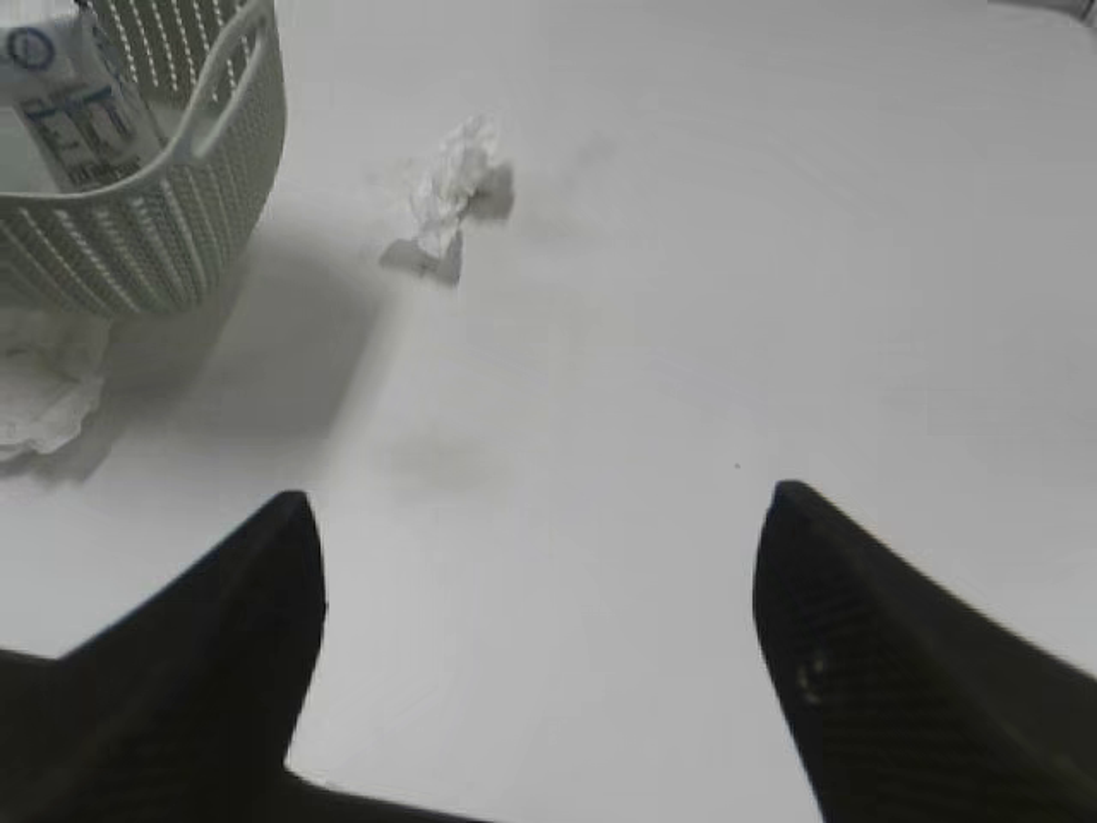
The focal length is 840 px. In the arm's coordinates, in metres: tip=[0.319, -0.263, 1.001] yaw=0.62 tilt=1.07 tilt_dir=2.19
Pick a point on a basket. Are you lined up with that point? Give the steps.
Basket: at (153, 222)
Where the gripper would land, going straight down: (543, 816)
Gap right in the image ≈ -0.132 m
Gap up in the image ≈ 0.170 m
Image right, in the arm's axes = (cos(yaw), sin(yaw)) = (cos(0.62), sin(0.62)) = (0.814, 0.581)
Image up, in the arm's axes = (-sin(yaw), cos(yaw)) = (-0.581, 0.814)
Move = gap right × image right + gap up × image up = -0.132 × (0.814, 0.581) + 0.170 × (-0.581, 0.814) = (-0.206, 0.062) m
Goal = tip + move = (0.319, -0.263) + (-0.206, 0.062) = (0.113, -0.201) m
Length of the move = √((-0.206)² + 0.062²) = 0.215 m
Lined up (within 0.02 m)? 0.215 ≥ 0.02, so no
